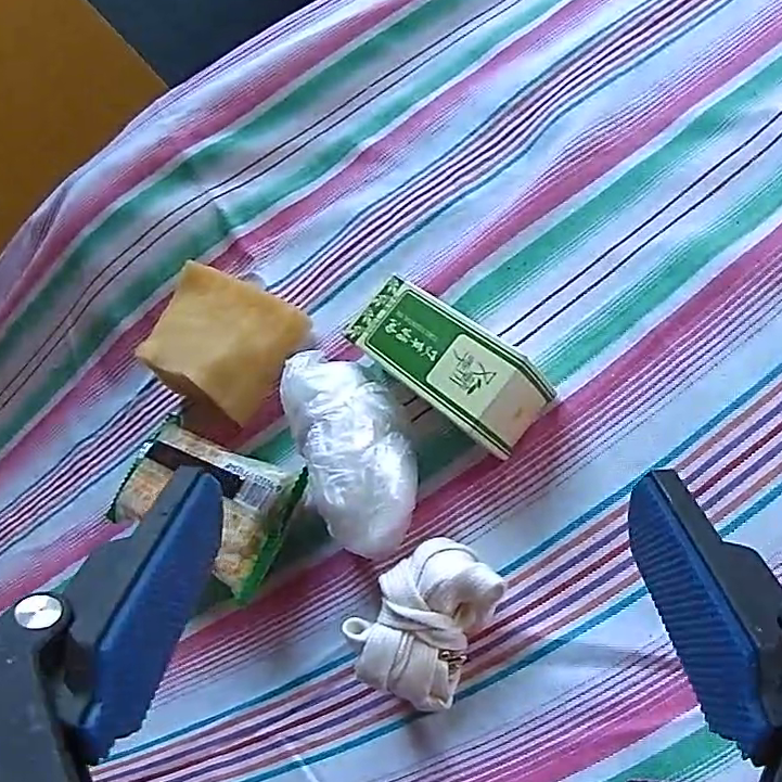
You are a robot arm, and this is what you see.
The yellow sponge @ column 220, row 344 is fixed in place; which horizontal direction should the green box @ column 425, row 344 be shifted to reach it?
[1] left
[2] right
Answer:
1
Horizontally in the photo, is the path from the white plastic-wrapped wad @ column 347, row 427 to the yellow sponge @ column 220, row 344 to the right or to the left?
[1] left
[2] right
Answer:
1
Does the green box @ column 425, row 344 measure over 1 cm across?
[1] Yes
[2] No
Answer:
1
